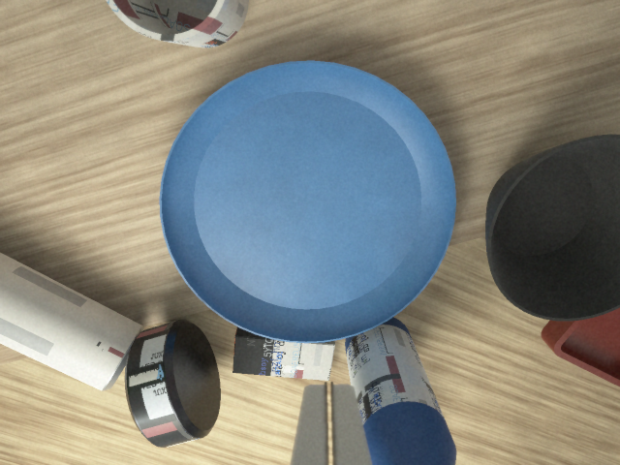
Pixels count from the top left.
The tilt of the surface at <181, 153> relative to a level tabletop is 49 deg.
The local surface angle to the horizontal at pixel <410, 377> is 90 deg.
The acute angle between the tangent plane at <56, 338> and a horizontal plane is 25 deg.
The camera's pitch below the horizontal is 69 deg.
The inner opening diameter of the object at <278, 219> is 198 mm.
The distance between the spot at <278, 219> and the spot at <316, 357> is 119 mm.
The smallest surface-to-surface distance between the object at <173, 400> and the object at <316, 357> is 11 mm.
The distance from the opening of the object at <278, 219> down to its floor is 19 mm.
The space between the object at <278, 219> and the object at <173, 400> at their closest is 22 mm.
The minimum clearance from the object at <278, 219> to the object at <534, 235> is 20 mm.
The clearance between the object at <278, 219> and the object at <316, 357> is 11 mm.
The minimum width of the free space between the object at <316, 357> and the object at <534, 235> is 133 mm.
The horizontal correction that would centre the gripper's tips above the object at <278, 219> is 19 mm.
